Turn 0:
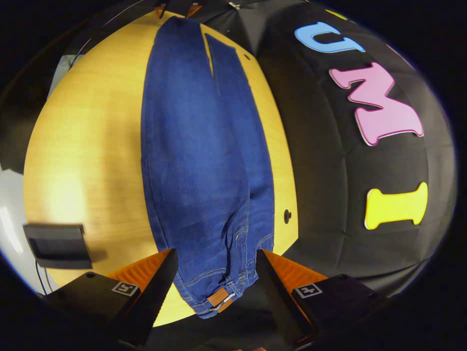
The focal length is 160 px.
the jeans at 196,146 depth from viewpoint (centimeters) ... 24.0
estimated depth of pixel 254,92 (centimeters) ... 51.7
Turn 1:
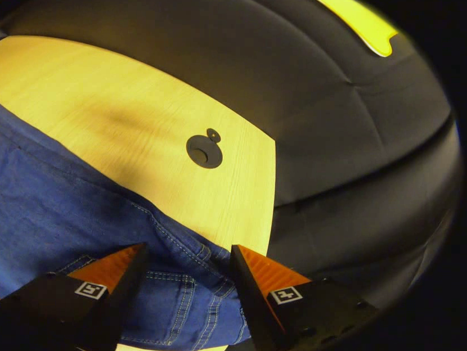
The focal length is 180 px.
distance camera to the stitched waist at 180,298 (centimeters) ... 12.2
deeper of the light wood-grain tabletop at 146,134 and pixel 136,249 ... light wood-grain tabletop at 146,134
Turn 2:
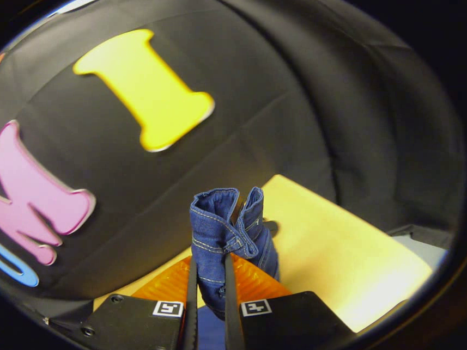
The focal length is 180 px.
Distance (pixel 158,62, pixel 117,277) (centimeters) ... 75.3
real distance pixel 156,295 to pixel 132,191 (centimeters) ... 34.7
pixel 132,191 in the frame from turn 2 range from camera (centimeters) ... 35.0
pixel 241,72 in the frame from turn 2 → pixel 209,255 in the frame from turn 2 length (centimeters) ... 46.2
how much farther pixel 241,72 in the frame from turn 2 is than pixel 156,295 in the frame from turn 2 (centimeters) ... 32.2
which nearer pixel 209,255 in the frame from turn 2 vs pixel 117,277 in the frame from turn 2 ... pixel 209,255 in the frame from turn 2
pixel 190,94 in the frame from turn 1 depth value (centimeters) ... 28.8
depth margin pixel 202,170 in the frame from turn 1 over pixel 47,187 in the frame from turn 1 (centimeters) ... 13.0
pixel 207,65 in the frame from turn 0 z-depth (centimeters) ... 29.9
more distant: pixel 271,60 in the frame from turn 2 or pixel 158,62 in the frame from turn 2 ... pixel 271,60 in the frame from turn 2
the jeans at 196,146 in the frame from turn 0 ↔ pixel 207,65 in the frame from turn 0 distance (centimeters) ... 25.8
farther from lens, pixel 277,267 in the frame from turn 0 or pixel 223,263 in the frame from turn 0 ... pixel 223,263 in the frame from turn 0
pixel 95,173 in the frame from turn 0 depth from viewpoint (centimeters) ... 12.6
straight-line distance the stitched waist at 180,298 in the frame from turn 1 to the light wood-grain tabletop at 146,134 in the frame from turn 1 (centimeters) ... 20.8
